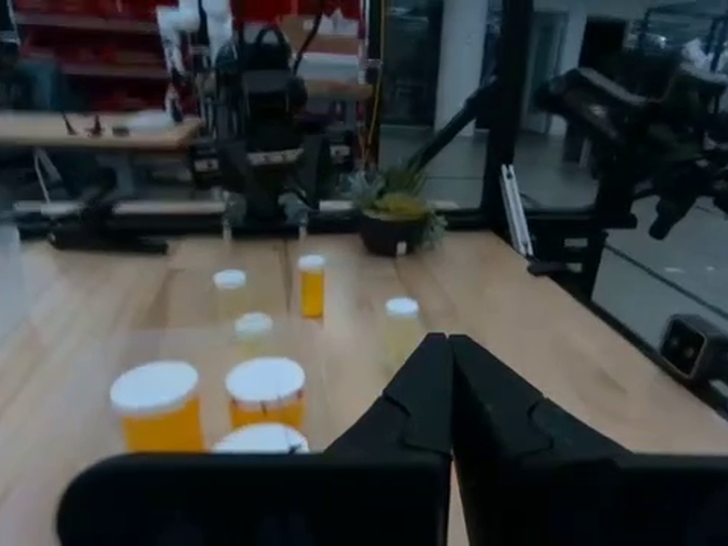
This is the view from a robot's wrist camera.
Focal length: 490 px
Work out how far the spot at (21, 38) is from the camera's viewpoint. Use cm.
Roughly 322.7 centimetres.
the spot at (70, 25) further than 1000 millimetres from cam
Yep.
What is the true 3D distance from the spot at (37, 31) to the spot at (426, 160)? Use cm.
Roughly 351.3 centimetres.
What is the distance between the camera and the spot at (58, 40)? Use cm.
Roughly 323.5 centimetres.
